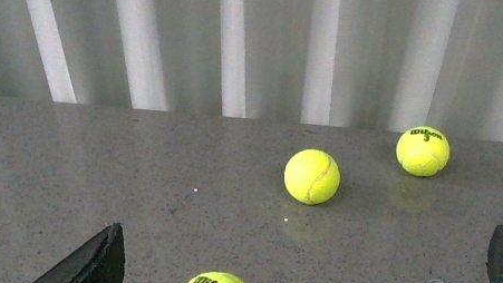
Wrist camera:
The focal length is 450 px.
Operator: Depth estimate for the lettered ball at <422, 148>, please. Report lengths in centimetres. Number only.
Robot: 58.7
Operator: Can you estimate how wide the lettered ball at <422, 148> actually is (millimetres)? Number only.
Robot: 67
